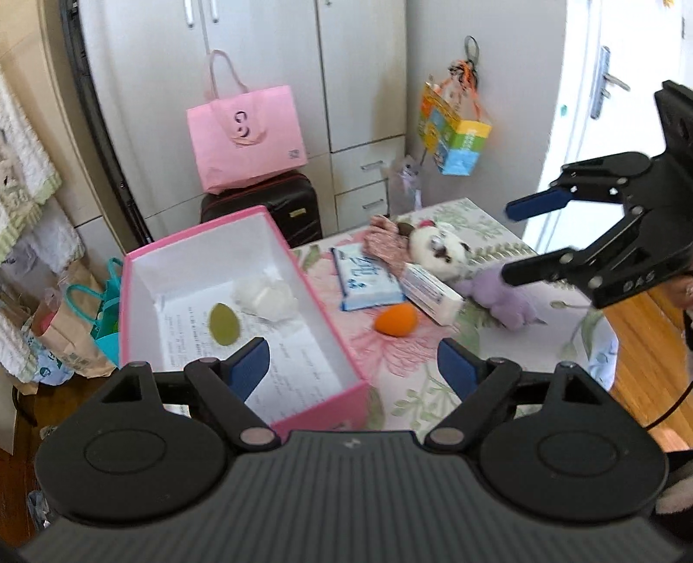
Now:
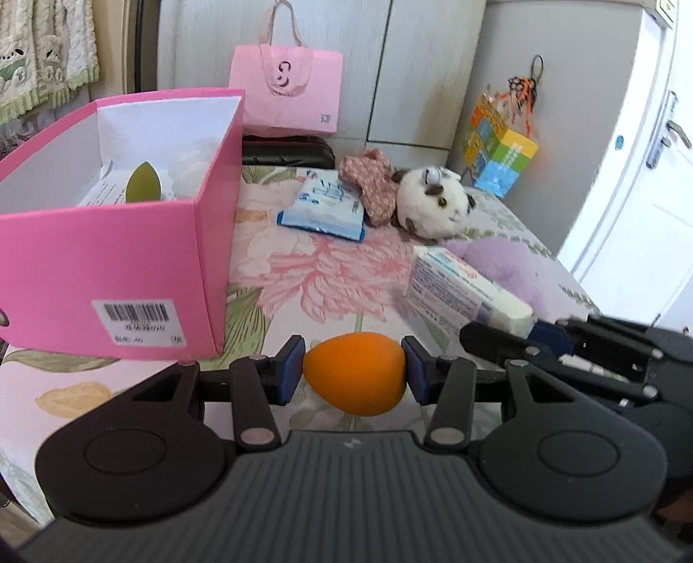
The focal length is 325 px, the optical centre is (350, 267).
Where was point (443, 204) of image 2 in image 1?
[448, 260]
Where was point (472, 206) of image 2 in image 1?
[467, 250]
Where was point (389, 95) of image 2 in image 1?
[338, 105]
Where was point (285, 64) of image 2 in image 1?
[240, 114]
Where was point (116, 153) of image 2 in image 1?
[164, 289]
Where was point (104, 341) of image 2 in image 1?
hidden
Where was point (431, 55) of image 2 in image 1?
[366, 55]
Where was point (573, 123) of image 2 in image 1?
[518, 99]
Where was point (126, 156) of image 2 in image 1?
[175, 289]
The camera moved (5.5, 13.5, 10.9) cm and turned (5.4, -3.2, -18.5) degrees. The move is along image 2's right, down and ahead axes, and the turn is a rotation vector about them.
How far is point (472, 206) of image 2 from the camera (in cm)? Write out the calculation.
Same point in image 1: (467, 250)
Lens distortion: too large to triangulate
Depth by eye ≈ 30.8 cm
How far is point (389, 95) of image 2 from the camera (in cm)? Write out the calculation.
Same point in image 1: (338, 105)
Lens distortion: too large to triangulate
Depth by eye ≈ 97.3 cm
